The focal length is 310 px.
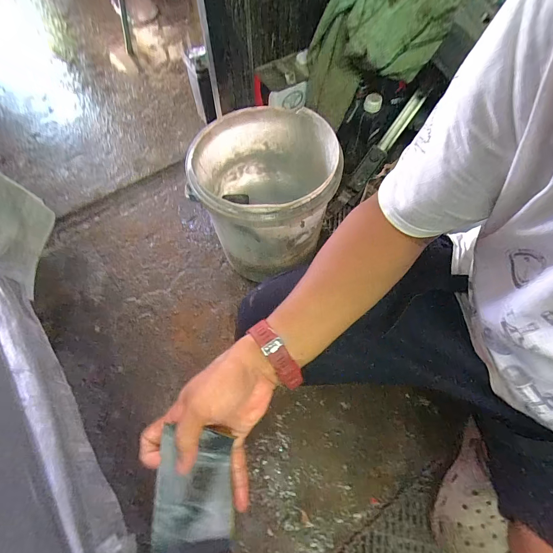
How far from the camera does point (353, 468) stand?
63.0cm

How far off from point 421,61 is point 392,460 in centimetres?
80.3

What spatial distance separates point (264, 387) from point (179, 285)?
1.742 ft

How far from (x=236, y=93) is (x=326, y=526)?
108.6 centimetres

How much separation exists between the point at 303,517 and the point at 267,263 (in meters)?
0.493

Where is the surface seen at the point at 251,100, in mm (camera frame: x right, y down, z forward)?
(-80, -557, 995)

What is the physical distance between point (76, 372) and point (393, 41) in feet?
3.142

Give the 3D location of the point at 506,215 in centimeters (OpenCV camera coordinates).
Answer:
(18.6, -5.0, 25.4)

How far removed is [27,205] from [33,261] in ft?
0.375

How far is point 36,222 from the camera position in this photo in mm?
658

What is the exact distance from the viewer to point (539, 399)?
304 mm

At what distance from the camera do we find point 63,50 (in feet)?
3.360

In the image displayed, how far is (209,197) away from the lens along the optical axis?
54.2 cm

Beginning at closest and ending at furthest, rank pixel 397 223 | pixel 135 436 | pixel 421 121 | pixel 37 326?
pixel 397 223
pixel 37 326
pixel 135 436
pixel 421 121

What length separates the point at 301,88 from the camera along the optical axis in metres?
0.724

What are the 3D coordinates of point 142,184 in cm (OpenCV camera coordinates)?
(-38.7, -26.5, 90.3)

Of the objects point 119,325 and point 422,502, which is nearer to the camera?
point 422,502

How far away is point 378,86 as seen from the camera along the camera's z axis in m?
0.712

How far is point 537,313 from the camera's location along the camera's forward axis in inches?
10.31

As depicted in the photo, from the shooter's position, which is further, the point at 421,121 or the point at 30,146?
the point at 30,146

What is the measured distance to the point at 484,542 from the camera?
0.523 m

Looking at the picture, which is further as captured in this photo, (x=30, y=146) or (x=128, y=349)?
(x=30, y=146)

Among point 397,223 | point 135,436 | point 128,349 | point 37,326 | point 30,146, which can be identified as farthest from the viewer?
point 30,146
